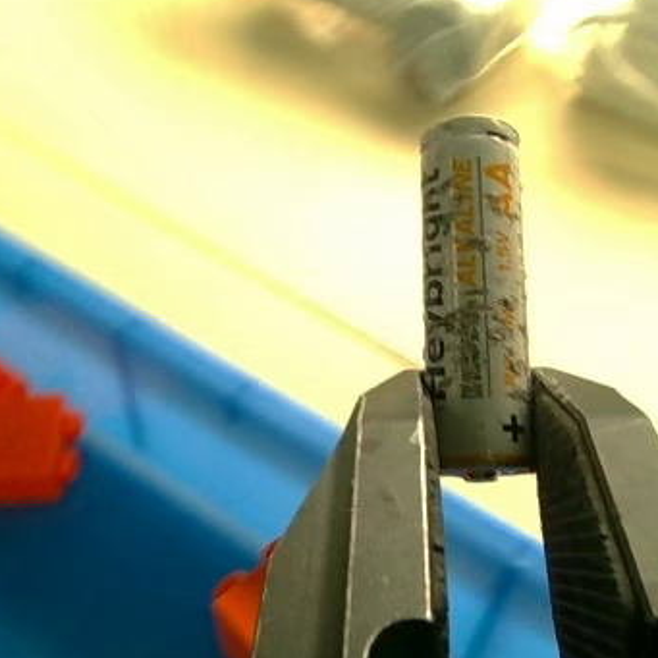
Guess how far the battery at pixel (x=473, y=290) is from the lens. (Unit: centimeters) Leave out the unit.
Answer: 9.7
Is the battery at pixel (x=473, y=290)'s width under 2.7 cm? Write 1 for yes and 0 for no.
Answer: 1
